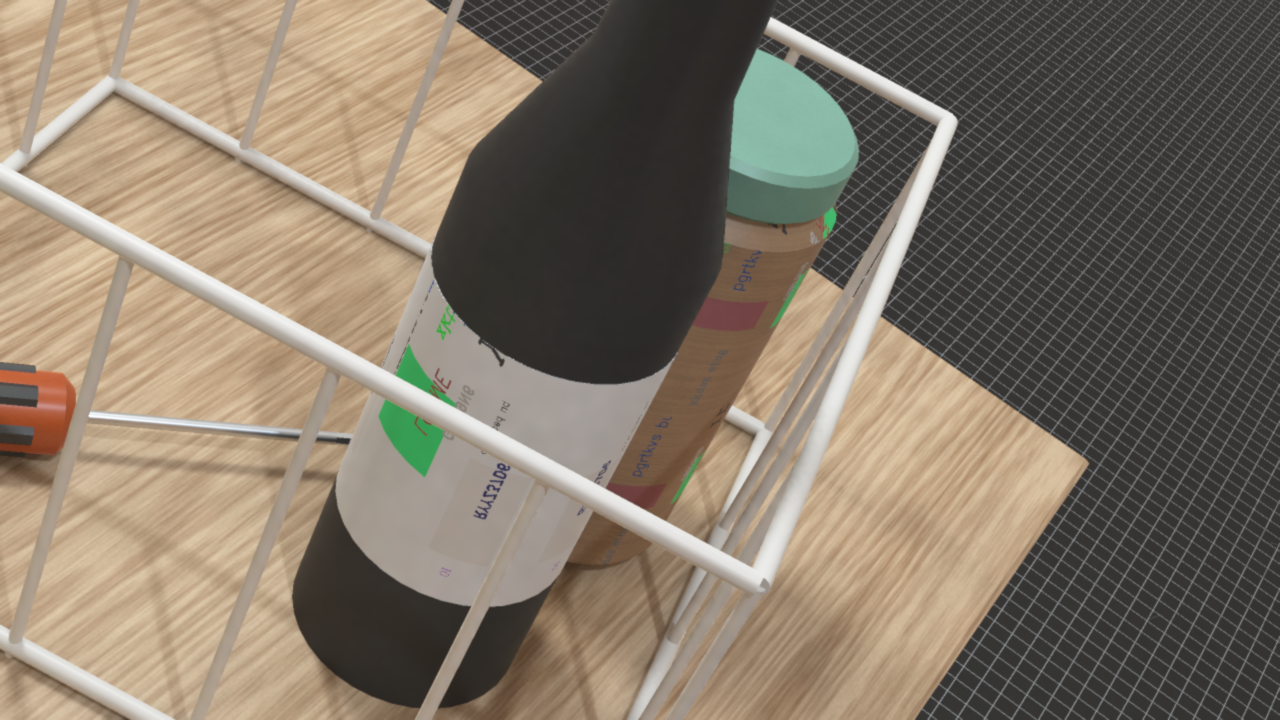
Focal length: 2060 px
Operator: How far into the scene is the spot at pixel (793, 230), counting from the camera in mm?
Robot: It's 495 mm away.
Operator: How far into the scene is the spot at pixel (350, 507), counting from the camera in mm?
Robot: It's 485 mm away.
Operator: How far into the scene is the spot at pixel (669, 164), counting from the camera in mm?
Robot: It's 415 mm away.
